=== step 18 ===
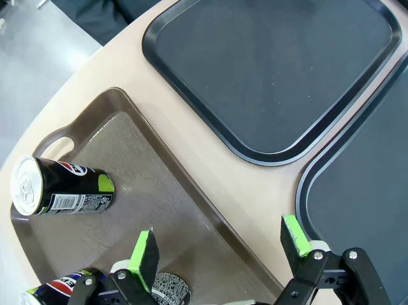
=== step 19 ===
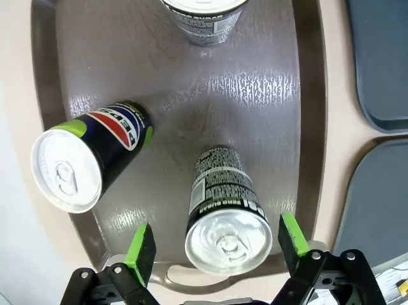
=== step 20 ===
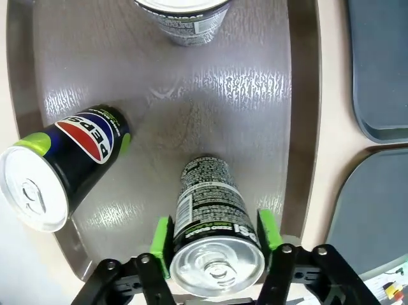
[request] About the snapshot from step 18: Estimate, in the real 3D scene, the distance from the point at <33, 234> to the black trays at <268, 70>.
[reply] 406 mm
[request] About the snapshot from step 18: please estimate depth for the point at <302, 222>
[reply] 223 mm
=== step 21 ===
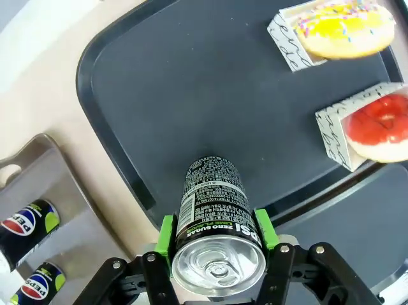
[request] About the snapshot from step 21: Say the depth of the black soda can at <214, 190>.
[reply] 143 mm
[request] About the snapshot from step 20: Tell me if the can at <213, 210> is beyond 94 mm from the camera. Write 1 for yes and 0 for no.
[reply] 1
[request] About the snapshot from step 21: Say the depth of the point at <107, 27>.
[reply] 194 mm
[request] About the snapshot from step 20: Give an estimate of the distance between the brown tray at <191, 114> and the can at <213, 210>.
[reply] 104 mm
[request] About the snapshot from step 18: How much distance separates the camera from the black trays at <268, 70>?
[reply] 247 mm
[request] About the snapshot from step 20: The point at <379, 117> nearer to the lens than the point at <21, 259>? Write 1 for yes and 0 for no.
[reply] 1
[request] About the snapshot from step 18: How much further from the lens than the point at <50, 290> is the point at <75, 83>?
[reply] 127 mm
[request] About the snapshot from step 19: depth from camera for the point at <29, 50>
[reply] 185 mm
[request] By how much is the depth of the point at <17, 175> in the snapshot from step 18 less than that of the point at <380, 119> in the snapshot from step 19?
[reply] 67 mm
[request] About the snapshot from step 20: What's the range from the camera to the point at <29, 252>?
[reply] 272 mm
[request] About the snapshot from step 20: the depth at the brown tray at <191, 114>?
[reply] 199 mm
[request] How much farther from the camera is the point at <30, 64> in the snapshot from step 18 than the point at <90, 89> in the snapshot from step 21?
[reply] 902 mm
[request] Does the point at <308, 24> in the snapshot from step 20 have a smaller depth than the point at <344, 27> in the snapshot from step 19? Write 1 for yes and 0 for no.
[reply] 1
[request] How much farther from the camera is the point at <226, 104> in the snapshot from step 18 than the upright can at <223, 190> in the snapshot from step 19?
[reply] 112 mm
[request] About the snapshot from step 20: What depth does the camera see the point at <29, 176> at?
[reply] 91 mm
